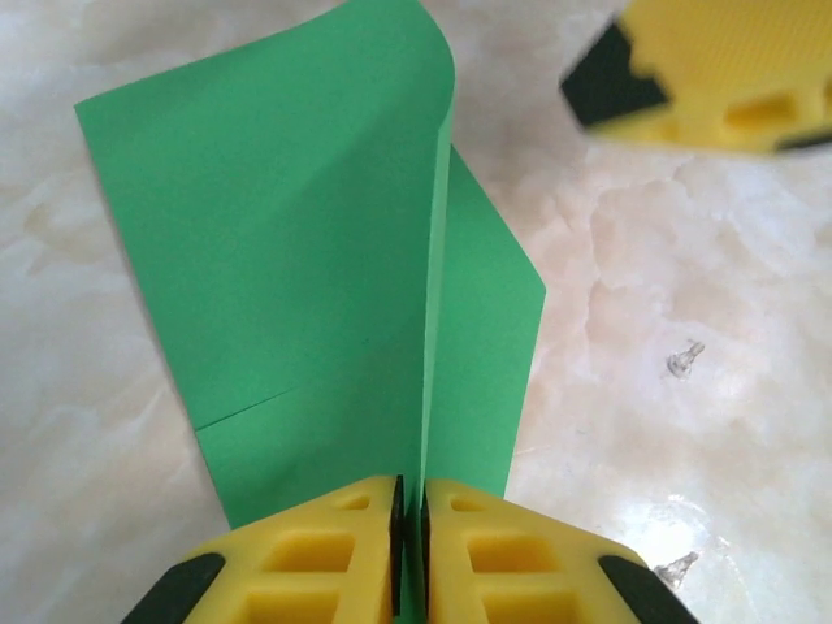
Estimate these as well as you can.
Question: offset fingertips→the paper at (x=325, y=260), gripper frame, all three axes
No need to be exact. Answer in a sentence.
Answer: 22 mm to the left, 28 mm up and 54 mm forward to get there.

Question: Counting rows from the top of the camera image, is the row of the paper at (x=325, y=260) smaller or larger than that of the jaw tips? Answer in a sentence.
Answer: The row number is smaller for the paper at (x=325, y=260).

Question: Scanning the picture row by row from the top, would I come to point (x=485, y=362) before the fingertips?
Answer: Yes.

